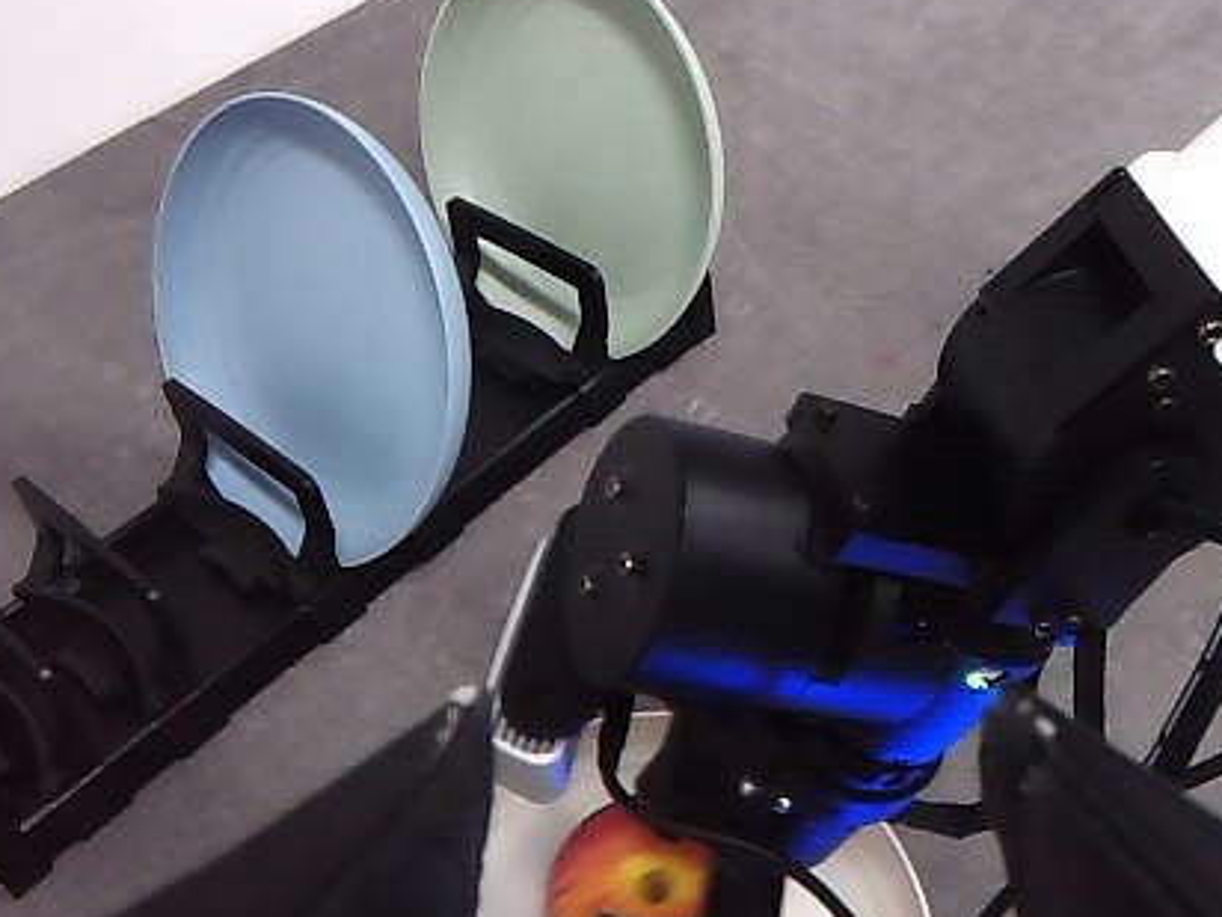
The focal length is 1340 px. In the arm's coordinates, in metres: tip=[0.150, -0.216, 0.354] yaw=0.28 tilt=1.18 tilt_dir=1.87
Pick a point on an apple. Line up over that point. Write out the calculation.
Apple: at (618, 888)
Where the gripper would land: below the picture
Offset right in the picture ~ -0.062 m
Offset up in the picture ~ 0.158 m
Picture right, in the arm's axes = (cos(yaw), sin(yaw)) = (cos(0.28), sin(0.28)) = (0.961, 0.276)
Picture up, in the arm's axes = (-sin(yaw), cos(yaw)) = (-0.276, 0.961)
Move = offset right * picture right + offset up * picture up = -0.062 * (0.961, 0.276) + 0.158 * (-0.276, 0.961) = (-0.103, 0.135) m
New position = tip + move = (0.150, -0.216) + (-0.103, 0.135) = (0.047, -0.081) m
Length of the move = sqrt((-0.103)**2 + 0.135**2) = 0.170 m
Lined up already (within 0.02 m)? 0.170 >= 0.02, so no
